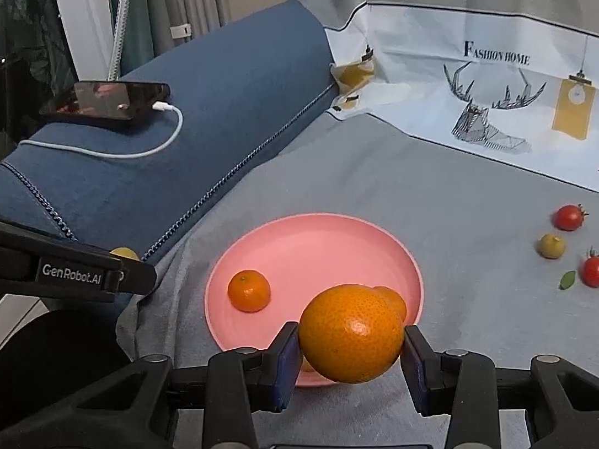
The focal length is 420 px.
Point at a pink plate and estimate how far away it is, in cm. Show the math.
Location: (335, 248)
Edges: (204, 293), (415, 260)
Size in pixels = √((415 - 204)² + (293 - 260)²) = 214 px
Physical size ≈ 20.1 cm
Distance = focal length × physical size / size in pixels = 420 × 20.1 / 214 = 39.4 cm
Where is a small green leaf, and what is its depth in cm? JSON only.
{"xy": [567, 280], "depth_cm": 39.6}
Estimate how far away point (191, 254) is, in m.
0.39
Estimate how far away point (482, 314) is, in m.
0.37
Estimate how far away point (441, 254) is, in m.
0.43
